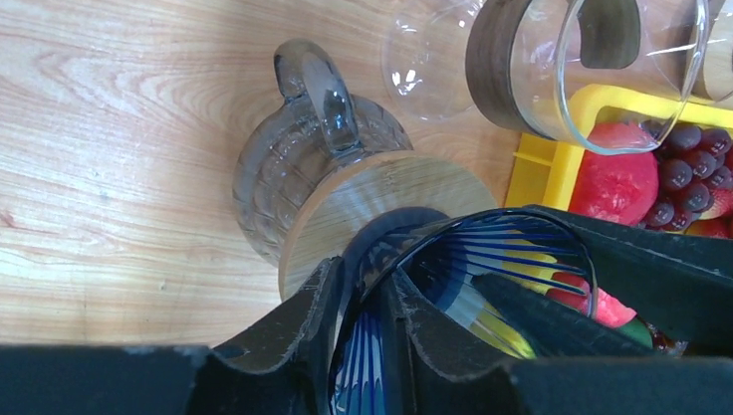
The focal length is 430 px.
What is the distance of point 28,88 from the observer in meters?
0.198

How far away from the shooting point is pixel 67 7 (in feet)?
0.638

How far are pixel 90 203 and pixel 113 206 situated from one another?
0.011 m

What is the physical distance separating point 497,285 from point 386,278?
0.040 meters

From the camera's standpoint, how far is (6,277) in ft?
0.714

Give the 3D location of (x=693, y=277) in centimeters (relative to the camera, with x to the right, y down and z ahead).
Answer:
(8.7, 1.9, 11.4)

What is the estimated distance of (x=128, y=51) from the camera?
208 millimetres

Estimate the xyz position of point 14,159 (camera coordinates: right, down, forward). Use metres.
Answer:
(-0.170, -0.023, 0.204)

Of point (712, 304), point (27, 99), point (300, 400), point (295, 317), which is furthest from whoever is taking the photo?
point (27, 99)

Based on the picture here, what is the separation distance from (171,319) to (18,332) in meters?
0.077

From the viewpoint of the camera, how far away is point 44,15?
0.631 ft

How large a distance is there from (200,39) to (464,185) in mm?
152

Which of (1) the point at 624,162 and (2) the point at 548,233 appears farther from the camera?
(1) the point at 624,162

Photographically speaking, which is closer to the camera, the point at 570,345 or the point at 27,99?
the point at 570,345

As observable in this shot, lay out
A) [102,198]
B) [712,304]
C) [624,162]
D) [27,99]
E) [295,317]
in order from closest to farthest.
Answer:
1. [295,317]
2. [712,304]
3. [27,99]
4. [102,198]
5. [624,162]

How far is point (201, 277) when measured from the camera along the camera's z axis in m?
0.257

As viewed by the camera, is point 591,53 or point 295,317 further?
point 591,53

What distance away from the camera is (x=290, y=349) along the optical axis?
0.238 ft

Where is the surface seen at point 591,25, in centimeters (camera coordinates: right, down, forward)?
(10.0, -8.1, 19.3)

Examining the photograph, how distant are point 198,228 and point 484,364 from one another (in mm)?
214

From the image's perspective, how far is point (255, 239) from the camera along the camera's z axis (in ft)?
0.769

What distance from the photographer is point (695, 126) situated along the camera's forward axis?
287mm

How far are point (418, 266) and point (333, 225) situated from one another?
43 mm
